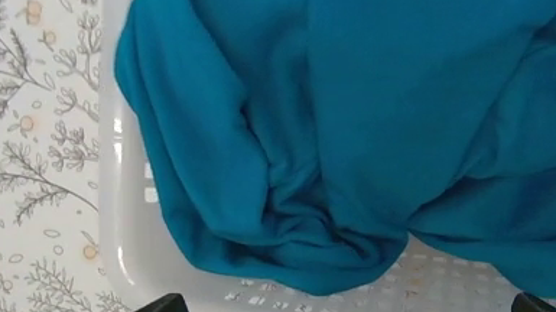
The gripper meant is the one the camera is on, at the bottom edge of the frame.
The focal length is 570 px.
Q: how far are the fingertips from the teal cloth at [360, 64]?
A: Something like 3.9 in.
